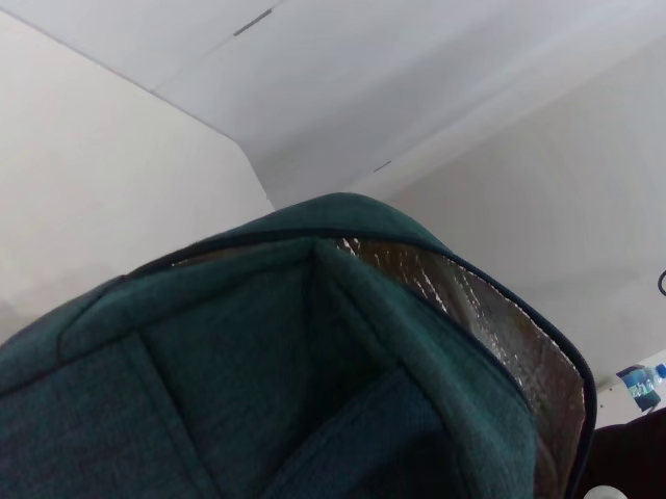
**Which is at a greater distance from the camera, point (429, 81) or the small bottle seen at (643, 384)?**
It would be the small bottle seen at (643, 384).

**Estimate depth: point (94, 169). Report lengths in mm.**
The depth is 459 mm.

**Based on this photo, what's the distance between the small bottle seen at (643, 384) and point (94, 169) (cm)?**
I'd say 173.3 cm.

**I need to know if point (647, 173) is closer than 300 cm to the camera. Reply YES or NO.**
YES

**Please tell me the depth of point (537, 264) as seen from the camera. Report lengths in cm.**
Its depth is about 164.8 cm.

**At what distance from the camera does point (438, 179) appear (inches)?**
I'd say 65.4 in.

